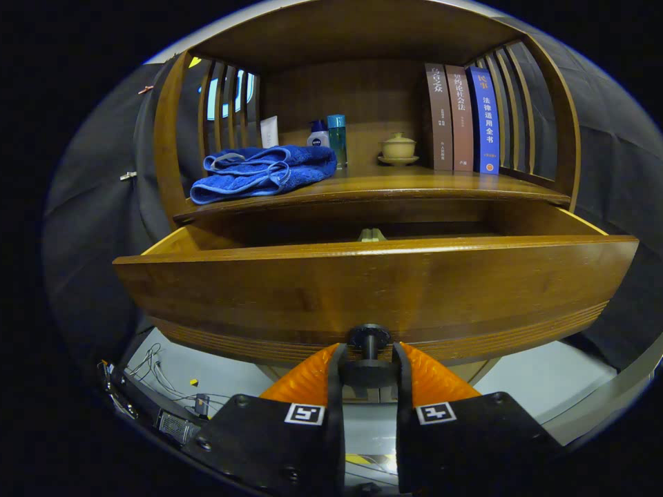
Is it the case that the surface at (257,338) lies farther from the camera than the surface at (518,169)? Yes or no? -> No.
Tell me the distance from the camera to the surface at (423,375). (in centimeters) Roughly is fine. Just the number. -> 9
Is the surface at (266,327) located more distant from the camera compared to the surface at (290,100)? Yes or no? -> No.
